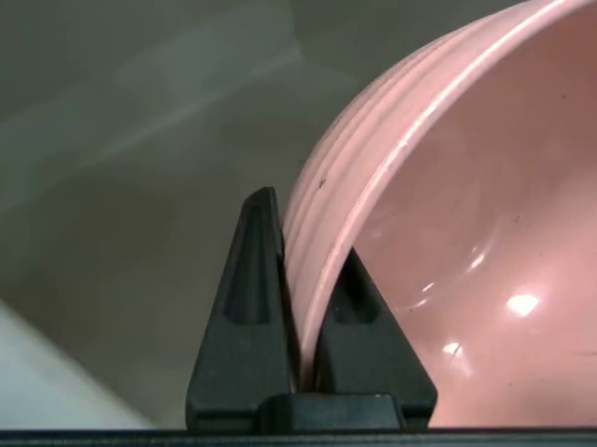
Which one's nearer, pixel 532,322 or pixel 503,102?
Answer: pixel 503,102
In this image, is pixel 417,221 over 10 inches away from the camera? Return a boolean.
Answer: false
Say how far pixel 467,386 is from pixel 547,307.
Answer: 1.8 inches
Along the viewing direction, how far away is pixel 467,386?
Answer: 6.6 inches
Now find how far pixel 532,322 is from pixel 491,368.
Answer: 1.0 inches
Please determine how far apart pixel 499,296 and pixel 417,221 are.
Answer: 2.0 inches
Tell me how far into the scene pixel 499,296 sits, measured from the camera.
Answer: 6.9 inches
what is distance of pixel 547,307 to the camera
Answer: 6.8 inches
